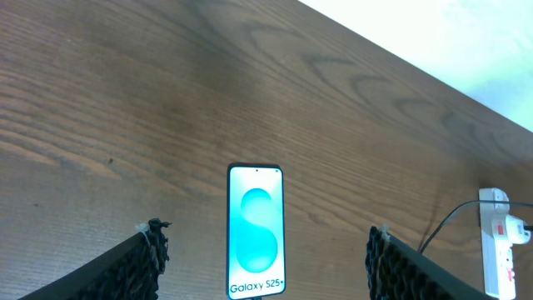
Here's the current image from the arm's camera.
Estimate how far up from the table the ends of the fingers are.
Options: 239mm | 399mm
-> 239mm
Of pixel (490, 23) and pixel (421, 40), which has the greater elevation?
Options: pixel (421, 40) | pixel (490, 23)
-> pixel (490, 23)
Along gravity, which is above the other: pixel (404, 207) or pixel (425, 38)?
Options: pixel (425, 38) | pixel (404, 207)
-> pixel (425, 38)
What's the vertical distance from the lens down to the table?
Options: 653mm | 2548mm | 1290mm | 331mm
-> 331mm
